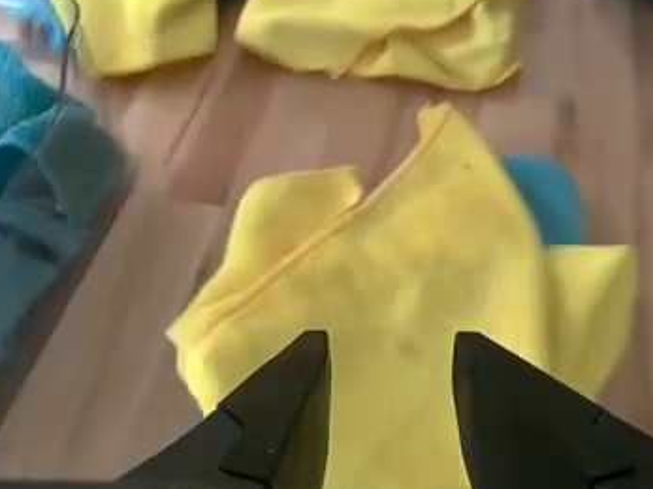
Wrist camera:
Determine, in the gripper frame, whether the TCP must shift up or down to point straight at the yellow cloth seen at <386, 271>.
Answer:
down
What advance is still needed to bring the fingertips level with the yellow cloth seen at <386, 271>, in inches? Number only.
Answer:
5.6
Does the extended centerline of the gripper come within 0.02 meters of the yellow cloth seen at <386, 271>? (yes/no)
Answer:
no
